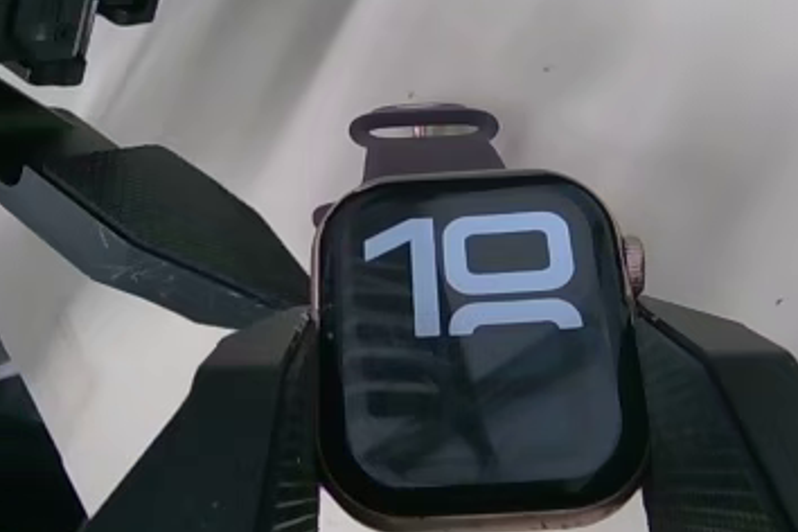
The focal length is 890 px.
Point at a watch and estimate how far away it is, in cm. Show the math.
Location: (476, 285)
Edges: (317, 321), (634, 312)
Apparent span = sqrt((634 - 317)^2 + (321 - 312)^2) = 317 px
Physical span ≈ 3.3 cm
Depth = focal length * physical span / apparent span = 890 * 3.3 / 317 = 9.3 cm
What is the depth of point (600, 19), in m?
0.174
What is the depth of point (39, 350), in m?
0.287
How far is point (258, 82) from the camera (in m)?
0.244
